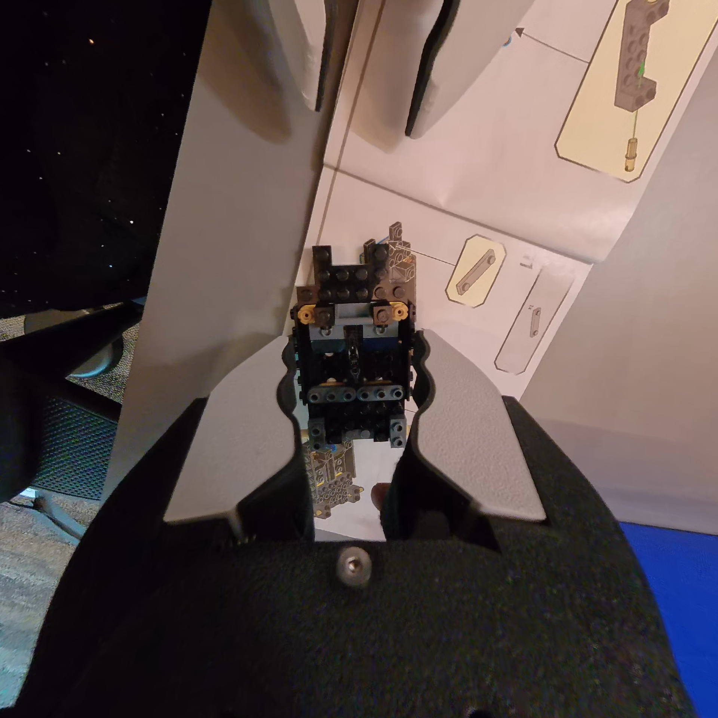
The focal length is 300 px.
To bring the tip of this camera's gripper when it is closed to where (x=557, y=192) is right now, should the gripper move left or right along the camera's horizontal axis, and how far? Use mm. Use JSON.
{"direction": "right", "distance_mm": 85}

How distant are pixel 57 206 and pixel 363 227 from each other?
152 millimetres

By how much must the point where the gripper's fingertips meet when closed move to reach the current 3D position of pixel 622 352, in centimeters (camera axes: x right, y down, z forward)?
(13.5, 0.6, 1.0)

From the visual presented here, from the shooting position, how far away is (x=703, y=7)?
0.358 feet

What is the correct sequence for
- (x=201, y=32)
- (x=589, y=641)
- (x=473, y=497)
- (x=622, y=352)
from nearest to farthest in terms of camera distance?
1. (x=589, y=641)
2. (x=473, y=497)
3. (x=201, y=32)
4. (x=622, y=352)

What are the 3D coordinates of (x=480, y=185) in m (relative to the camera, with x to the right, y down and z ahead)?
(0.051, -0.073, 0.126)

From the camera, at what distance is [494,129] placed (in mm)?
120

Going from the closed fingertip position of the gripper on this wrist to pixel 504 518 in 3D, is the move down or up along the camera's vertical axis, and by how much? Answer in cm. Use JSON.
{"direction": "down", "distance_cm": 4.2}

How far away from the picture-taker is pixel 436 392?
9.2cm

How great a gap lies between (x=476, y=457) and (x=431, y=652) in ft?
0.131

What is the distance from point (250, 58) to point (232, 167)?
0.123 feet

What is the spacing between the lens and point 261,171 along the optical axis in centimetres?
12.6

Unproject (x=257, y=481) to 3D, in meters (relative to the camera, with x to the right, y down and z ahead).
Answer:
(-0.023, 0.027, 0.067)

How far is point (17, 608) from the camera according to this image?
47.29 inches

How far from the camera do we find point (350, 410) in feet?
0.487

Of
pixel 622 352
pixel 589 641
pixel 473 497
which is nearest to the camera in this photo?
pixel 589 641

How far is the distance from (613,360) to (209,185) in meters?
0.210

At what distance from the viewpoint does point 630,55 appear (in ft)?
0.371

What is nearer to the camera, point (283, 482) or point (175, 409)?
point (283, 482)

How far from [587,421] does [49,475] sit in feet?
1.171

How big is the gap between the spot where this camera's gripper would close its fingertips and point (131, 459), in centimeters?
14.7

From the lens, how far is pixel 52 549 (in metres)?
1.110

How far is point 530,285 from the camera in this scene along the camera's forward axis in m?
0.141

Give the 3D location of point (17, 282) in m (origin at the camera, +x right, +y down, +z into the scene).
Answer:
(-0.193, -0.043, 0.170)

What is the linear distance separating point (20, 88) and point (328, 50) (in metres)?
0.128

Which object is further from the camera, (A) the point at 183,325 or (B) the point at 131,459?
(B) the point at 131,459

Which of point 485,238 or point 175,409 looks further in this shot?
point 175,409
